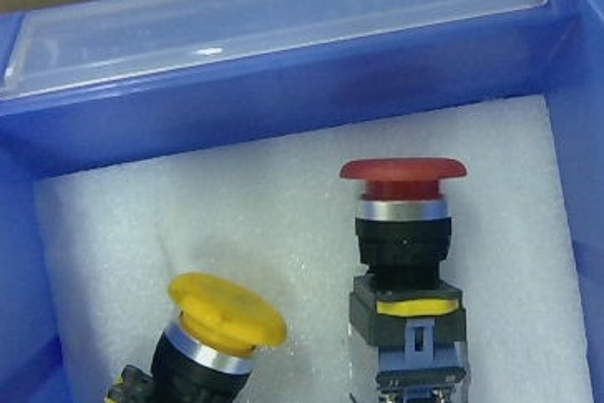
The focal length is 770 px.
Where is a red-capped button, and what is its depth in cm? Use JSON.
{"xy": [394, 179], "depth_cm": 22.1}
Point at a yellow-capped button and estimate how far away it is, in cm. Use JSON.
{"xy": [228, 317], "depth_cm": 21.6}
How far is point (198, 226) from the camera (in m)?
0.244
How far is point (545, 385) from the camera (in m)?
0.251
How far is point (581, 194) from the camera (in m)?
0.240
